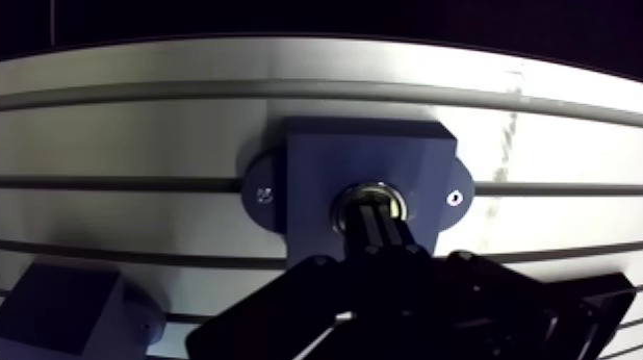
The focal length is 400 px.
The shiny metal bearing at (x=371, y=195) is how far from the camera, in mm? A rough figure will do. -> 173
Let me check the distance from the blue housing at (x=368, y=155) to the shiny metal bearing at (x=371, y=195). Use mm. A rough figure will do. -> 18
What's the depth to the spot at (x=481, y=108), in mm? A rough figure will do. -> 187
